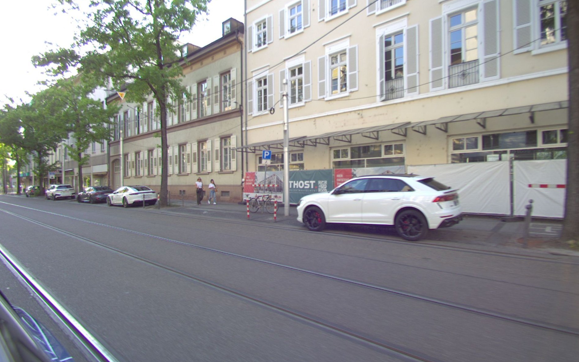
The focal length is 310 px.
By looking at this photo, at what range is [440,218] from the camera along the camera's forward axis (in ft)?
24.9

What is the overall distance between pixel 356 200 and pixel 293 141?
7689 mm

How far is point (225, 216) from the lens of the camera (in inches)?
556

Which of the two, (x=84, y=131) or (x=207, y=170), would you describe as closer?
(x=207, y=170)

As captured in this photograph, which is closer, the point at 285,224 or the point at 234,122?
the point at 285,224

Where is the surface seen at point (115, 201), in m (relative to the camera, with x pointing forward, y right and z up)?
(21.04, -12.05, -1.42)

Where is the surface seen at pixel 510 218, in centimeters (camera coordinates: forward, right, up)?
(1021, 726, -120)

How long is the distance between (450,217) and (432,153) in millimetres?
5861

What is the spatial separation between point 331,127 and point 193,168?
1290 centimetres

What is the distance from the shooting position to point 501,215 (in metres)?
11.1

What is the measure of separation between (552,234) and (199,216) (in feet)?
43.3

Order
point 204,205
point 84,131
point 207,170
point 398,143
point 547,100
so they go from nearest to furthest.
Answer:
point 547,100
point 398,143
point 204,205
point 207,170
point 84,131

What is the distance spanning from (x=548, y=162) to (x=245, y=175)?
1509 cm

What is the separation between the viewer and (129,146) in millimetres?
32188

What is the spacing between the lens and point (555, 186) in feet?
31.5

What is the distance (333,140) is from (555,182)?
8.79 metres

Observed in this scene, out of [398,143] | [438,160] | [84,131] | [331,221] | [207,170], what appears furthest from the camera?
[84,131]

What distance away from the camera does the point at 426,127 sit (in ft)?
42.0

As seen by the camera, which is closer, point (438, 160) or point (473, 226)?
point (473, 226)

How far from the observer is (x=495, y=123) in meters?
11.3

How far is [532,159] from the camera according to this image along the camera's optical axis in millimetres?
9908

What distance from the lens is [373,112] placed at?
47.0 feet

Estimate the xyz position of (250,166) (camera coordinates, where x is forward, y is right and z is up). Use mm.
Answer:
(19865, -2579, 932)
